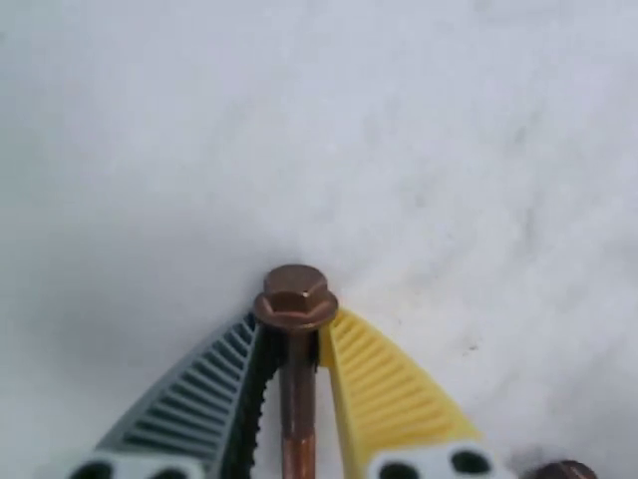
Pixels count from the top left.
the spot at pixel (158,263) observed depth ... 0.12 m
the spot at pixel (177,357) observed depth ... 0.13 m
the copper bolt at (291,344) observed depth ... 0.11 m
